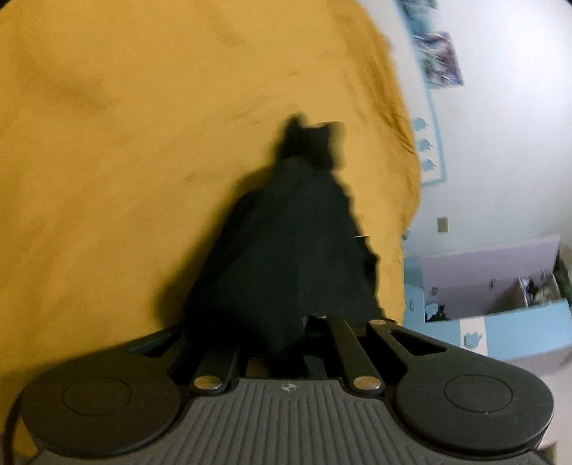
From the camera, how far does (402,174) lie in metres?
1.65

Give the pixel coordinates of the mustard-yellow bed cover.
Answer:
(123, 142)

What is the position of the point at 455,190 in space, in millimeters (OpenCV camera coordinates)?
(1459, -376, 1984)

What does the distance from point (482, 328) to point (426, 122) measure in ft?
5.34

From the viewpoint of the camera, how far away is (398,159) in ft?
5.27

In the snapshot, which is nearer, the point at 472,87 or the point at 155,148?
the point at 155,148

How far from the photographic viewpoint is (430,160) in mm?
1900

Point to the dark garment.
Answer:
(286, 244)

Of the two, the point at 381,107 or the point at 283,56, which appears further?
the point at 381,107

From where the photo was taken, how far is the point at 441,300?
2153mm

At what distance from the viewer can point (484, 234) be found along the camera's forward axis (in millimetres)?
2048

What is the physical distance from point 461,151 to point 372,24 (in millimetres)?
1216

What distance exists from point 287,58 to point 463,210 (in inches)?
91.15

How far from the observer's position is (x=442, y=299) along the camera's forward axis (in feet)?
7.03

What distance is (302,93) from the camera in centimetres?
40.3

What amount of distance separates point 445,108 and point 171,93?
2.18 m

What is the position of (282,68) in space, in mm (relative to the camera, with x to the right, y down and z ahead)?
(-6, -241, 344)

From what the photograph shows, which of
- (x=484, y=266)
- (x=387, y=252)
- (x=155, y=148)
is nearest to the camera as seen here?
(x=155, y=148)

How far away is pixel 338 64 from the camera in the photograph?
0.80 metres
